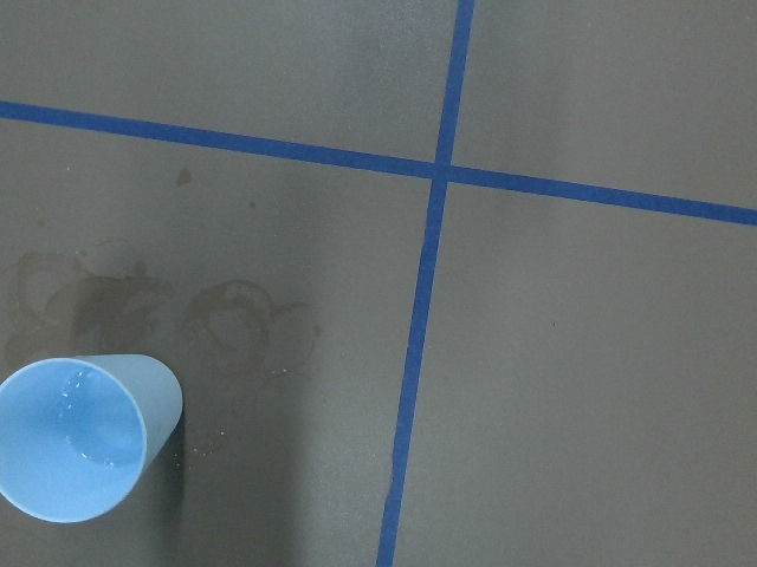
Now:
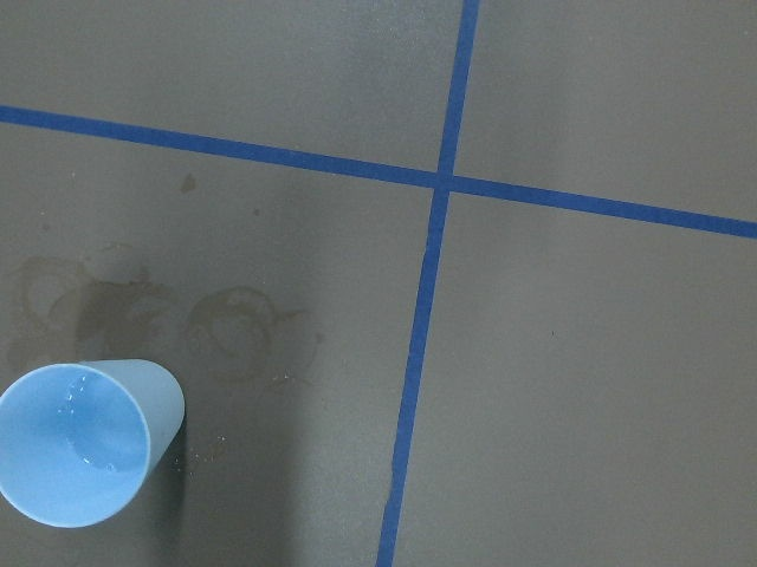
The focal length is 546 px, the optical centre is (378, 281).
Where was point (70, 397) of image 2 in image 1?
[67, 392]
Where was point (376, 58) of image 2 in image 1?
[372, 48]
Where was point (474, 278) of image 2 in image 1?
[474, 269]
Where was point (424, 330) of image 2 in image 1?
[423, 322]
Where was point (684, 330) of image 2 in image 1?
[686, 320]
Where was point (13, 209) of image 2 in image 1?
[8, 204]
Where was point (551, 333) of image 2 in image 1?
[552, 324]
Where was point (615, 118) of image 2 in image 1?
[615, 106]
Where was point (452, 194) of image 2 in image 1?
[451, 184]
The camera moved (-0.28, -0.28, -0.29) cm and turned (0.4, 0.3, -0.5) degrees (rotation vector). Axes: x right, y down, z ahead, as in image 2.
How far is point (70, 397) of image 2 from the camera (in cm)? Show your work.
Same point in image 1: (67, 392)
Lens distortion: small
Corrected for the turn = (67, 392) rotated by (-0.4, -0.3, 0.5) degrees = (62, 394)
Parallax in x = 62 - 70 = -8 px, too small to triangulate
Estimated depth ≈ 30.9 cm
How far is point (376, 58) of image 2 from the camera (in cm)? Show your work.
Same point in image 1: (372, 48)
Lens distortion: small
Corrected for the turn = (372, 48) rotated by (-0.4, -0.3, 0.5) degrees = (371, 52)
Parallax in y = 52 - 58 = -6 px, too small to triangulate
Estimated depth ≈ 33.6 cm
